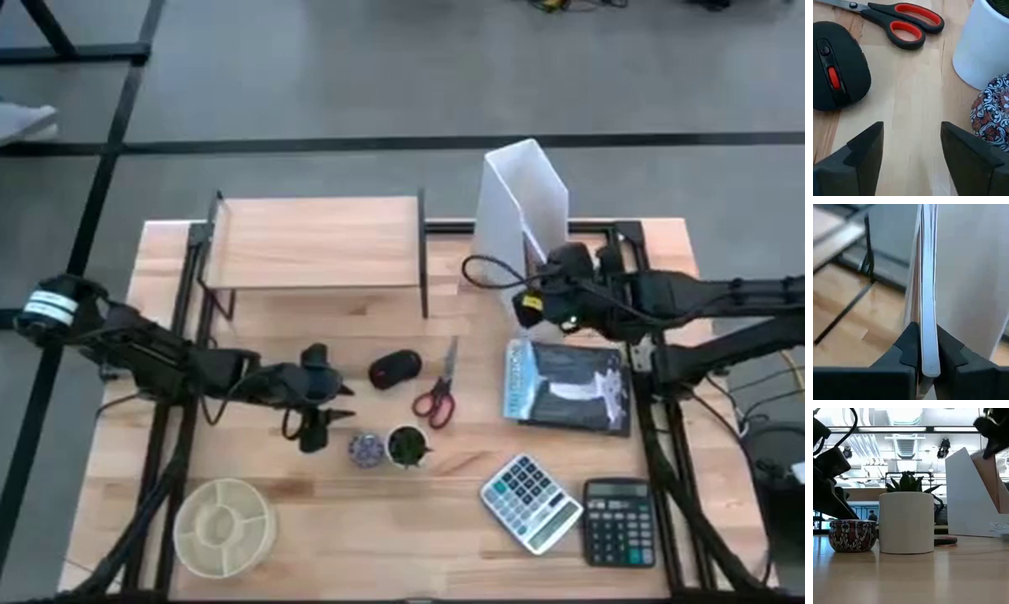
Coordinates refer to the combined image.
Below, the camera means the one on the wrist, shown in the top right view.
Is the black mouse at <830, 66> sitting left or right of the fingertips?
Left
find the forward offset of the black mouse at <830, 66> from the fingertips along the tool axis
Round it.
Around 0.05 meters
